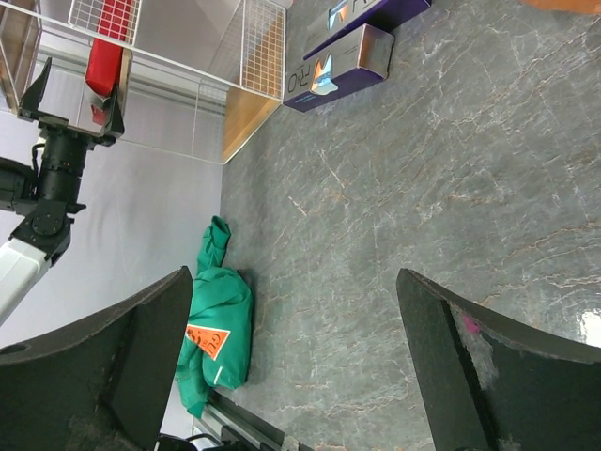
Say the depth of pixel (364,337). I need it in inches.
About 14.9in

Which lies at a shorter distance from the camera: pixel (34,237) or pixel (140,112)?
Pixel (34,237)

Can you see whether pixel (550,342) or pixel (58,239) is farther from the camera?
Pixel (58,239)

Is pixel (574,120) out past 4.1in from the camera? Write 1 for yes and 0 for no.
1

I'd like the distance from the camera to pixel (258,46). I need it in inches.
About 29.3in

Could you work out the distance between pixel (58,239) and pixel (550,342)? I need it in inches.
About 24.5in

